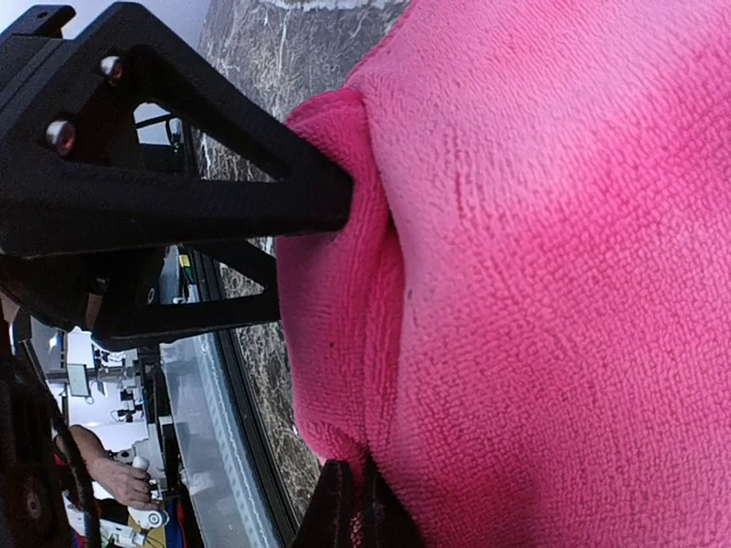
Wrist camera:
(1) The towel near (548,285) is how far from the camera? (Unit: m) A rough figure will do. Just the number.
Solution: 0.06
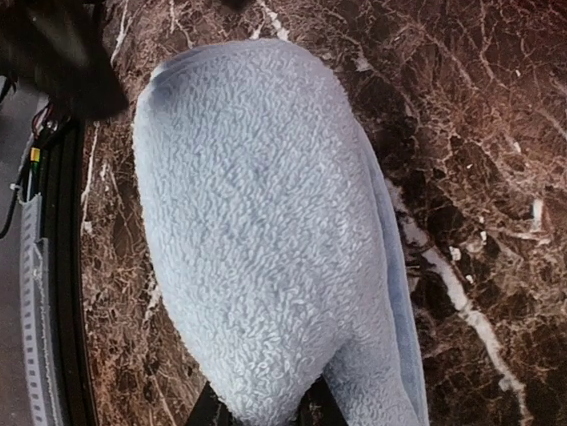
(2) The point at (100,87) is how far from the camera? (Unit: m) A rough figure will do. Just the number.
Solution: 0.06
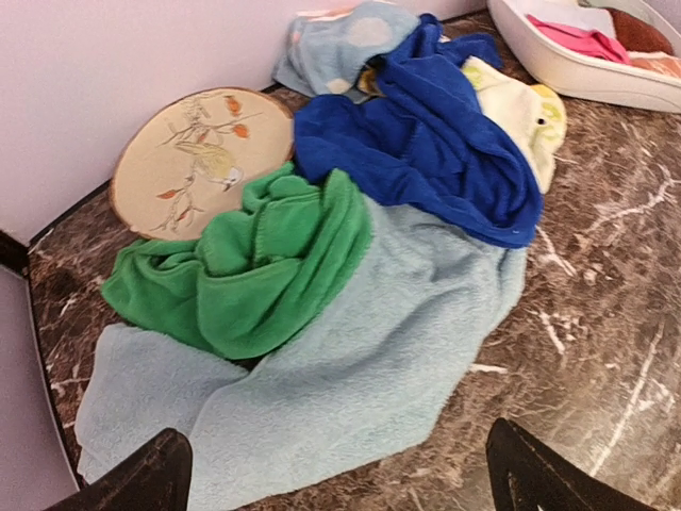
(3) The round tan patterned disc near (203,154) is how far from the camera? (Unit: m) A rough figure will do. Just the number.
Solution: 0.35
